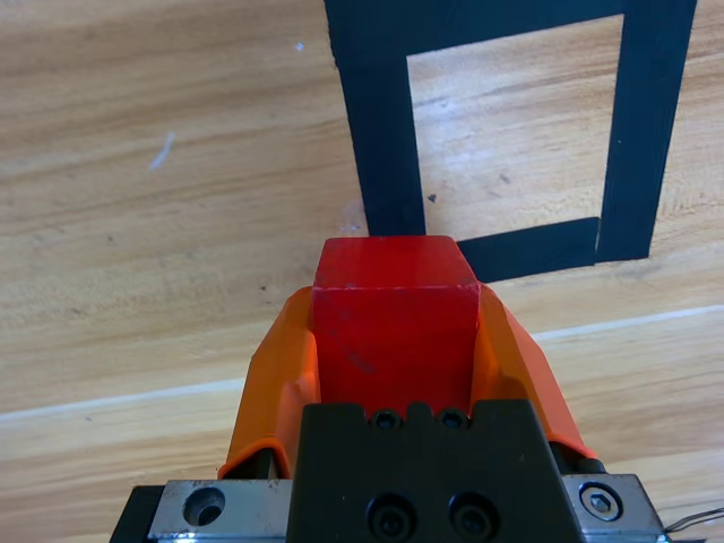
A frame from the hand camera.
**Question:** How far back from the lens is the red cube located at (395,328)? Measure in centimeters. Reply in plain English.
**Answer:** From the lens, the red cube located at (395,328) is about 11.2 centimeters away.

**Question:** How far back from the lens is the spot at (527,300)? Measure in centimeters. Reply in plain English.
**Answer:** From the lens, the spot at (527,300) is about 17.2 centimeters away.

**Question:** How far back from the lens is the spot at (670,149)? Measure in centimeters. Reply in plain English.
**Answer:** From the lens, the spot at (670,149) is about 14.4 centimeters away.

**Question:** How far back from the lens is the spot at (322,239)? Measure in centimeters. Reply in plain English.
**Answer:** From the lens, the spot at (322,239) is about 15.6 centimeters away.

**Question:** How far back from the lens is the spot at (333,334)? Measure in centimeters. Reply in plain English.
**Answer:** From the lens, the spot at (333,334) is about 11.2 centimeters away.

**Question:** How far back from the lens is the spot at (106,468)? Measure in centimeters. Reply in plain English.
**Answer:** From the lens, the spot at (106,468) is about 21.2 centimeters away.

